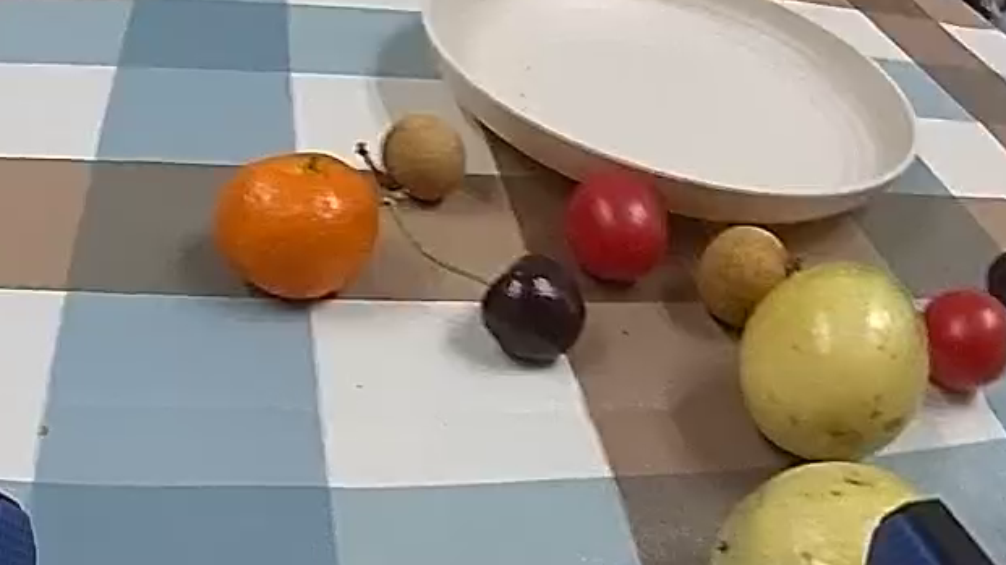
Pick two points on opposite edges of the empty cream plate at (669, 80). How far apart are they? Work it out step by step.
Physical size ≈ 22.1 cm
Edges: (424, 6), (907, 166)
Apparent size = √((907 - 424)² + (166 - 6)²) = 509 px
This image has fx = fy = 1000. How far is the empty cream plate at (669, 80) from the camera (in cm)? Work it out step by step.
Distance = focal length × physical size / apparent size = 1000 × 22.1 / 509 = 43.4 cm
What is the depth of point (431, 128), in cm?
34.7
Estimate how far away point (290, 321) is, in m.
0.29
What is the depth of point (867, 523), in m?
0.19
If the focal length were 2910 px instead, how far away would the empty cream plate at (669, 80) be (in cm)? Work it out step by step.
Distance = focal length × physical size / apparent size = 2910 × 22.1 / 509 = 126.3 cm
